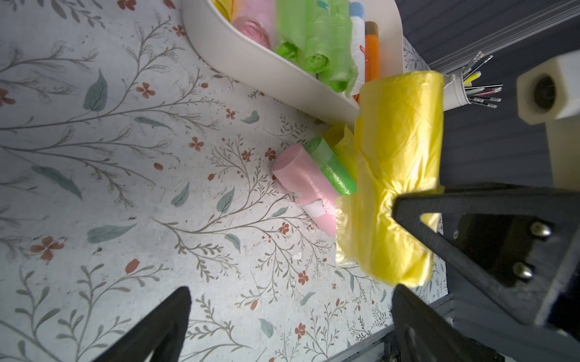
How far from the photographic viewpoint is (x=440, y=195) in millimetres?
113

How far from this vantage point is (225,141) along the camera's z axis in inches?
9.28

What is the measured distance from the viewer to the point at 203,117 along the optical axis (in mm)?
223

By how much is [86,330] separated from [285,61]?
26.9 cm

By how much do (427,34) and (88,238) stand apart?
0.89 meters

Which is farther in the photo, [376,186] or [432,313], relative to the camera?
[376,186]

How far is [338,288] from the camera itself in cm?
32.8

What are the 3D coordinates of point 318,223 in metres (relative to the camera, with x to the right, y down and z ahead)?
(0.041, 0.057, 0.287)

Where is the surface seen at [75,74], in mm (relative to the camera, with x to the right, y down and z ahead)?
(-173, -80, 164)

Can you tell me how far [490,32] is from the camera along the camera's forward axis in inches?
24.26

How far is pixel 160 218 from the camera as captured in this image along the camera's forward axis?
19.0cm

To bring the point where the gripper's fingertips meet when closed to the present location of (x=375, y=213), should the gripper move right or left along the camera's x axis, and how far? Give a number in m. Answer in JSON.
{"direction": "right", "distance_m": 0.056}

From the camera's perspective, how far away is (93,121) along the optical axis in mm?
168

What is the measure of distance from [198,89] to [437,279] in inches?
28.49

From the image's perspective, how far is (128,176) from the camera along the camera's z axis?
0.587ft

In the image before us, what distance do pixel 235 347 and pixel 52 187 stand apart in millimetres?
215

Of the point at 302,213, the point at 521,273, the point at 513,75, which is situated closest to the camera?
the point at 521,273

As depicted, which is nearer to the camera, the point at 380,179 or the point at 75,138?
the point at 380,179

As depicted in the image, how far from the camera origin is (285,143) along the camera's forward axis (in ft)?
0.95

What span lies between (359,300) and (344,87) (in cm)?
34.3

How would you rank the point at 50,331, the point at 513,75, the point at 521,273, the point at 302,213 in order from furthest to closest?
the point at 513,75, the point at 302,213, the point at 50,331, the point at 521,273

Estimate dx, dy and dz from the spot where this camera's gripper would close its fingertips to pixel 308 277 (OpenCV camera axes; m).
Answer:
(0.027, 0.080, 0.197)

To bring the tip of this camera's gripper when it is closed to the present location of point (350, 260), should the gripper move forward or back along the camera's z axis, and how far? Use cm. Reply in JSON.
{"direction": "forward", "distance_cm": 6.1}

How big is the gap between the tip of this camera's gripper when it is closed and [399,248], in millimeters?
79

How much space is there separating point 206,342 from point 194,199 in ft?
0.45

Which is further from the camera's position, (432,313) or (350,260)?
(350,260)

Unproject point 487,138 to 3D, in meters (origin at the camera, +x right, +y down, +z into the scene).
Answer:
(0.605, -0.121, 0.618)
